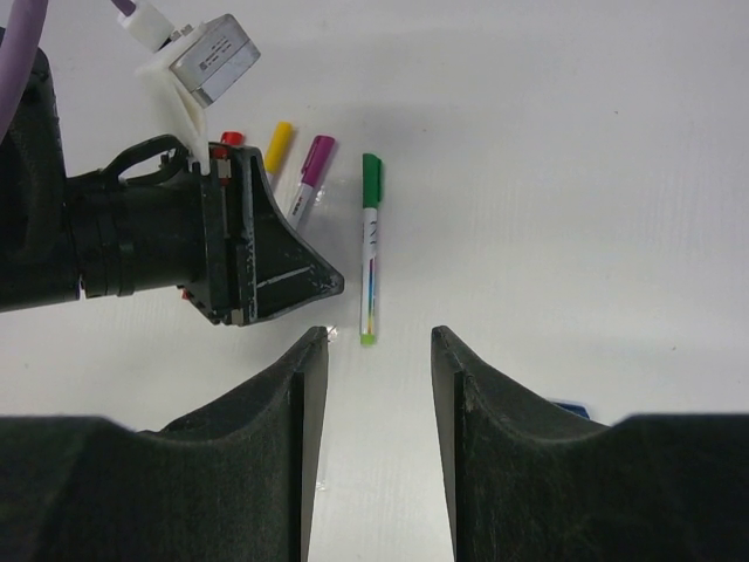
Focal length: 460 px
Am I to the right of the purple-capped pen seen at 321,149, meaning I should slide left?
yes

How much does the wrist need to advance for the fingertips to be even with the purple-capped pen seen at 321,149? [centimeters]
The forward offset of the purple-capped pen seen at 321,149 from the gripper's fingertips along the tool axis is 22.2 cm.

